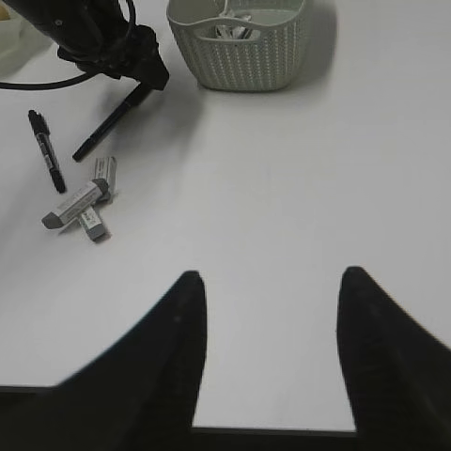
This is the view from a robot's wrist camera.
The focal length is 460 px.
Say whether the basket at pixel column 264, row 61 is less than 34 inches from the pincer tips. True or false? true
